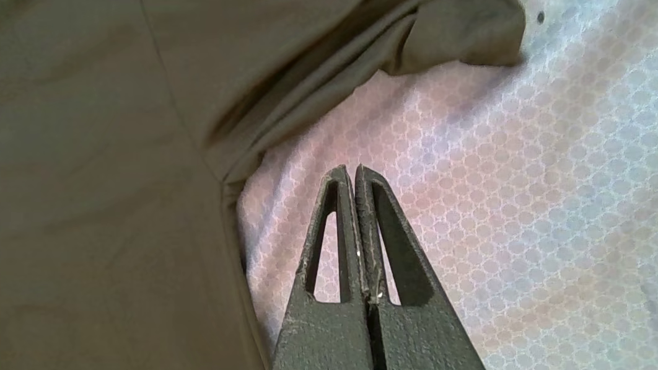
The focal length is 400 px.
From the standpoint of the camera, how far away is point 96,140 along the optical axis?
0.26 m

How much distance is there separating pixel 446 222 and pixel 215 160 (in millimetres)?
138

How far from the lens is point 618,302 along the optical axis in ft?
0.64

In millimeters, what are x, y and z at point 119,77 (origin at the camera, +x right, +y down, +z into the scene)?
(-134, -68, 249)

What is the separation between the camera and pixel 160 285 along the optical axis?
0.25 m

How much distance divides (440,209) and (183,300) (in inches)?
6.54

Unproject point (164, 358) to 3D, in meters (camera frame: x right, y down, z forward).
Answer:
(-0.107, 0.113, 0.257)

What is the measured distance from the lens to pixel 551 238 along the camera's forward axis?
201 millimetres

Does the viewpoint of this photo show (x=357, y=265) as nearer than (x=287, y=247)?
Yes

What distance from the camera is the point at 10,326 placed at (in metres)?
0.29

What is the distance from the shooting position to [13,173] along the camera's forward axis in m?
0.28

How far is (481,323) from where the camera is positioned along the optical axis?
0.706ft

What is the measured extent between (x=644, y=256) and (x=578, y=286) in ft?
0.10

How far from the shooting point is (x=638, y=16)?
180 millimetres

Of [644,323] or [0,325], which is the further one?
[0,325]

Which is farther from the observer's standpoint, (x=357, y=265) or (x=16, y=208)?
(x=16, y=208)

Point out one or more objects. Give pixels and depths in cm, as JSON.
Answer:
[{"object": "garment", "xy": [76, 140], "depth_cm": 26.2}]

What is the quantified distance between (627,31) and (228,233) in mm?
229
